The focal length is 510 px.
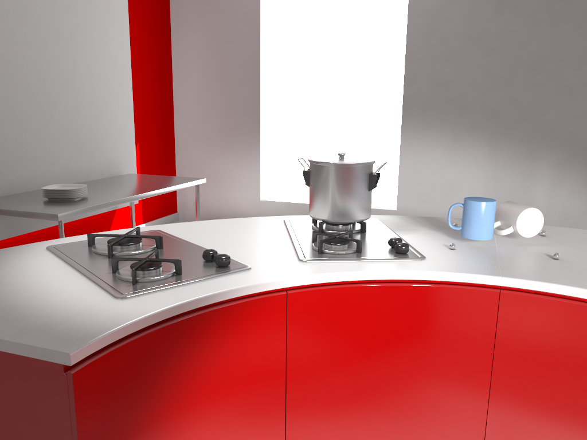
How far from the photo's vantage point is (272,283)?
3.38 feet

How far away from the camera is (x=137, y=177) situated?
4025 mm

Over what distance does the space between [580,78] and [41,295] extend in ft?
14.6

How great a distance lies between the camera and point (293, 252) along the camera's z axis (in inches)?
48.6

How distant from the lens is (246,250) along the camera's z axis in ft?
4.10

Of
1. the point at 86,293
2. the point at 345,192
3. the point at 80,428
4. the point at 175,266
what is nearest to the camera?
the point at 80,428

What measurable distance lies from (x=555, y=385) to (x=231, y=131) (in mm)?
4519

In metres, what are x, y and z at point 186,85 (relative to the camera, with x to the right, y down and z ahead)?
(-1.12, -1.41, 5.31)

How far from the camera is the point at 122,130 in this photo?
4.19 metres

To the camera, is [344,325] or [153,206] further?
[153,206]

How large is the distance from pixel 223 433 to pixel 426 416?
18.6 inches

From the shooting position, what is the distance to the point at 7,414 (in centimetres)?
78

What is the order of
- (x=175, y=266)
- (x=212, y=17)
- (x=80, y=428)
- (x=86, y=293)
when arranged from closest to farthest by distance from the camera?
1. (x=80, y=428)
2. (x=86, y=293)
3. (x=175, y=266)
4. (x=212, y=17)

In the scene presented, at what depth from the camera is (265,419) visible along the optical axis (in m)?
1.09

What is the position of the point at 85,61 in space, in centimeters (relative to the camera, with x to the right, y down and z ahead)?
(-153, -116, 373)

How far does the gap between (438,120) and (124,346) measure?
4.20 metres

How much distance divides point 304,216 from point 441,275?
0.63 meters

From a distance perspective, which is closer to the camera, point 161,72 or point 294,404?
point 294,404

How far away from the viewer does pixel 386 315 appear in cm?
112

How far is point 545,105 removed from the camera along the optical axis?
13.9 feet

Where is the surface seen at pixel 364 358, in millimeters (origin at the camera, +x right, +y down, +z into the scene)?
(159, 311, 1139)

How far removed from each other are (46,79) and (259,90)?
214cm
